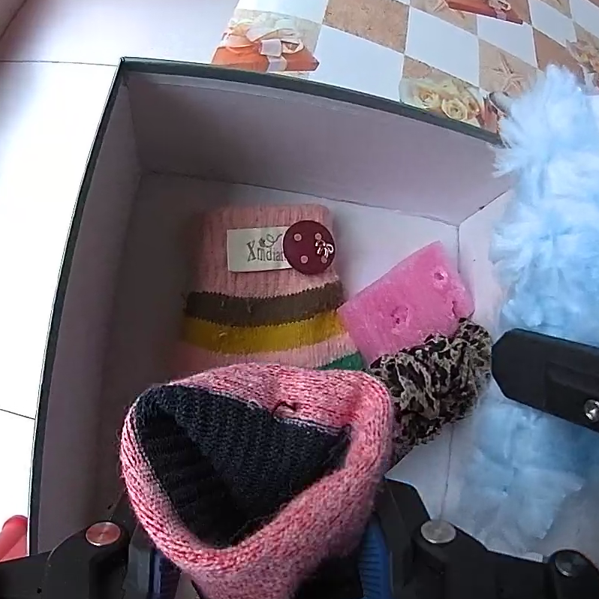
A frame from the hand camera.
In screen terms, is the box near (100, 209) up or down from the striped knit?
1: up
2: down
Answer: 1
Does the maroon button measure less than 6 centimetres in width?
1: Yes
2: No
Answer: 1
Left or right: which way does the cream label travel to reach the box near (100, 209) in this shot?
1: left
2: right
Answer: 1
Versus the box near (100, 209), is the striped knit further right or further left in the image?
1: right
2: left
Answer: 1
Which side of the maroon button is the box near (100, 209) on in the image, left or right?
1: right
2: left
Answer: 2
